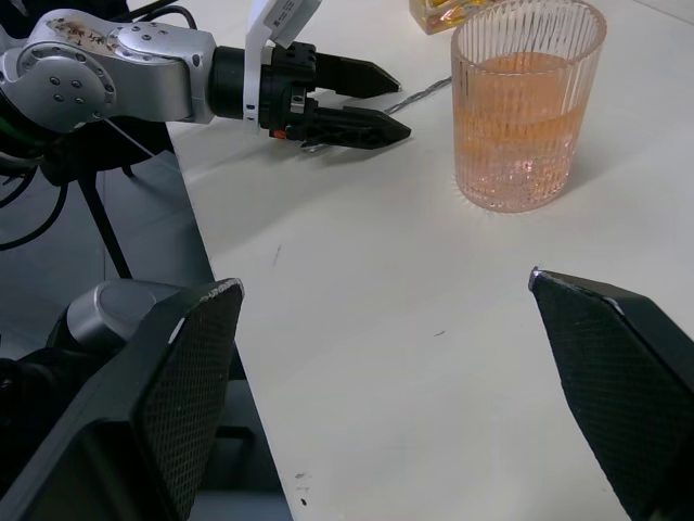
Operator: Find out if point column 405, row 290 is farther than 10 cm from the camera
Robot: yes
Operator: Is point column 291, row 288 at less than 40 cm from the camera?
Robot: yes
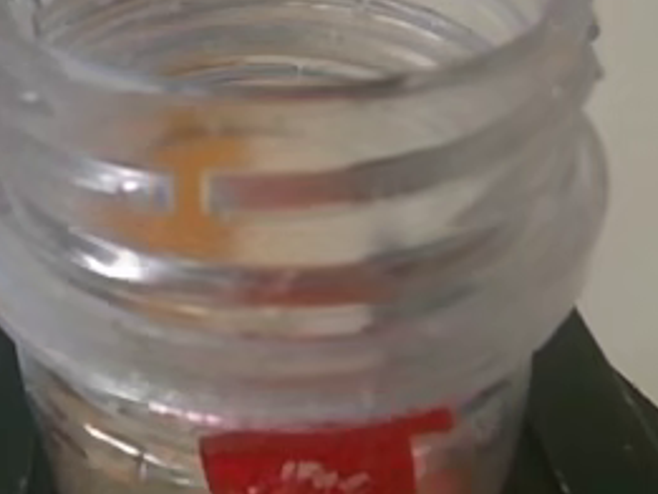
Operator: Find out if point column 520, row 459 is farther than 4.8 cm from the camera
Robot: yes
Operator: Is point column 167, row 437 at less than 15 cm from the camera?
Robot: yes
